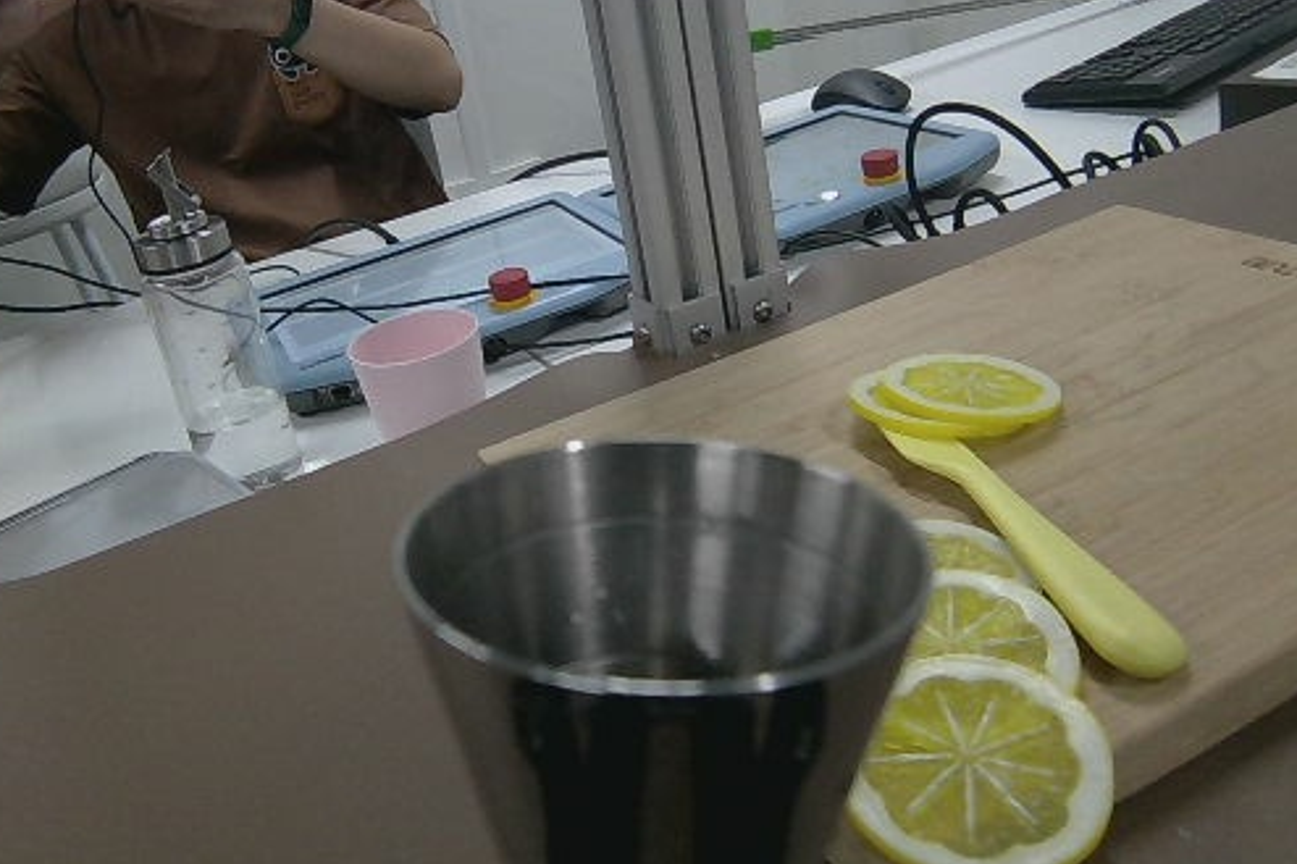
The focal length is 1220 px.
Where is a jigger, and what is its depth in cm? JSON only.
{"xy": [668, 628], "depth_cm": 18.7}
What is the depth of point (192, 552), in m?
0.462
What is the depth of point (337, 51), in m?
1.286
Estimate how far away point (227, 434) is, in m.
0.708
